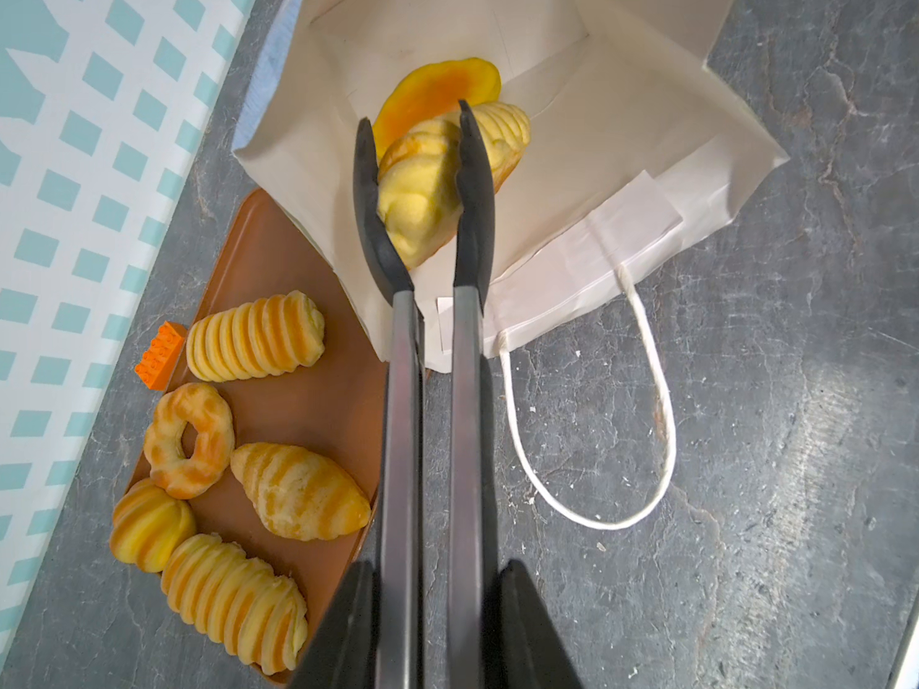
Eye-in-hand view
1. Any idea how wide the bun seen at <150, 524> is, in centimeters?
I'd put it at 6.9 cm.
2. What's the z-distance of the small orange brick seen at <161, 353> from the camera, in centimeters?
43.9 cm.
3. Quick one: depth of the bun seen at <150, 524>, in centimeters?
Around 38.6 cm.
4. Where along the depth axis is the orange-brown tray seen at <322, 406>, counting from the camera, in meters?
The depth is 0.386 m.
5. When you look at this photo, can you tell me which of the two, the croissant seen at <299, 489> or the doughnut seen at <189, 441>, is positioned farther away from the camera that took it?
The doughnut is deeper.
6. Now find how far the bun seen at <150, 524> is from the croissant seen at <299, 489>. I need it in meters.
About 0.171 m.
